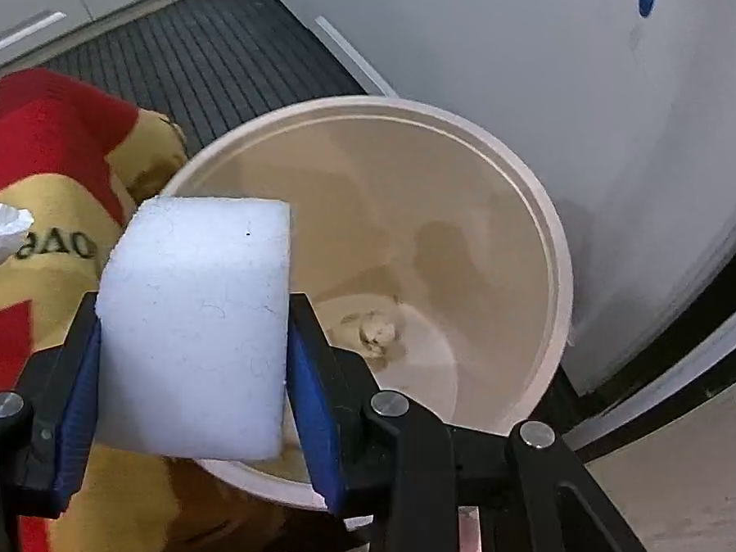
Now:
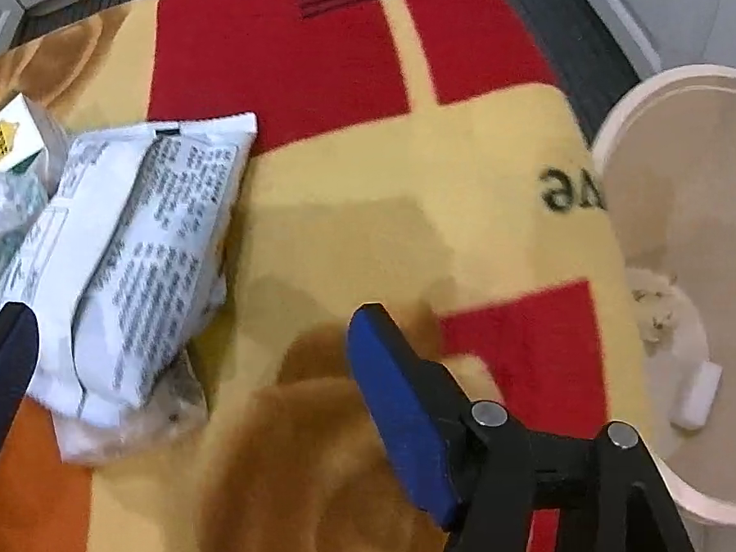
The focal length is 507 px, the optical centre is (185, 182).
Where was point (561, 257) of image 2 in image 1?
[15, 289]
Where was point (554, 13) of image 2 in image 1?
[311, 81]
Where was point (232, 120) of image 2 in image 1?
out of view
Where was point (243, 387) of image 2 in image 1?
out of view
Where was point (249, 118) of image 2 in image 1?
out of view
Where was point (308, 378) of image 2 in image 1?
out of view
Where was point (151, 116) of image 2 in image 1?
out of view
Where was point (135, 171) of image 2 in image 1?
out of view
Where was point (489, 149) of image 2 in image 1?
out of view
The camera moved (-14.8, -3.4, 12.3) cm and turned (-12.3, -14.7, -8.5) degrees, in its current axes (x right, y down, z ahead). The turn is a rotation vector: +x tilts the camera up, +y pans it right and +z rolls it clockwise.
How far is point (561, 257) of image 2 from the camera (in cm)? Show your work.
Same point in image 1: (15, 289)
Lens distortion: too large to triangulate
Estimated depth ≈ 13.2 cm
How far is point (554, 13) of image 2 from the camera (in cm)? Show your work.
Same point in image 1: (311, 81)
Lens distortion: too large to triangulate
Estimated depth ≈ 72.0 cm
